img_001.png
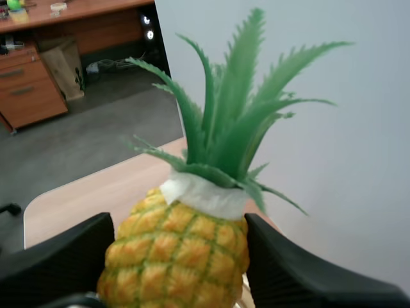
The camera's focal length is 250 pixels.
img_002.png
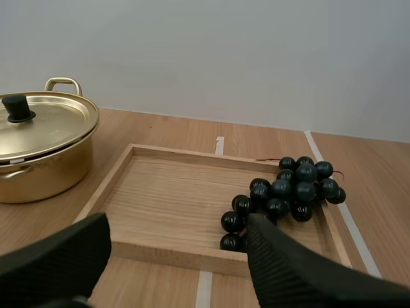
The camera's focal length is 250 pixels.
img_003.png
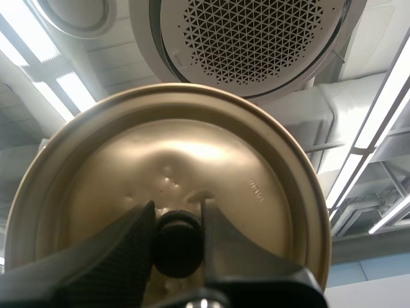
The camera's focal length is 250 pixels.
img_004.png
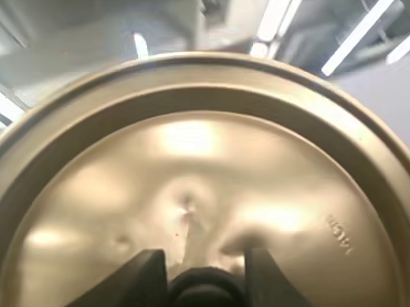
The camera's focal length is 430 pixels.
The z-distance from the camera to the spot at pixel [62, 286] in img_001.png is 0.08 m.
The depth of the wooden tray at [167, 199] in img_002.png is 0.30 m.
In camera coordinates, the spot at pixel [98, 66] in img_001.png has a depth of 2.60 m.
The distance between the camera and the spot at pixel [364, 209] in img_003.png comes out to 3.61 m.
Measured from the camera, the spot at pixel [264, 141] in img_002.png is 0.44 m away.
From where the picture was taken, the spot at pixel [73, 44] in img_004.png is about 2.62 m away.
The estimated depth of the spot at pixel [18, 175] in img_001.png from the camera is 1.63 m.
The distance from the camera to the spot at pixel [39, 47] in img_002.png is 0.45 m.
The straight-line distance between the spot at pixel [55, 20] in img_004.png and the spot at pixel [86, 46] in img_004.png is 0.35 m.
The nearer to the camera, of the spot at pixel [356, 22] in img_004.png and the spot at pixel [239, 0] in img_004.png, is the spot at pixel [239, 0] in img_004.png.
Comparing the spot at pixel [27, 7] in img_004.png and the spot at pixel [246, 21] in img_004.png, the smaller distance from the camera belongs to the spot at pixel [27, 7] in img_004.png.
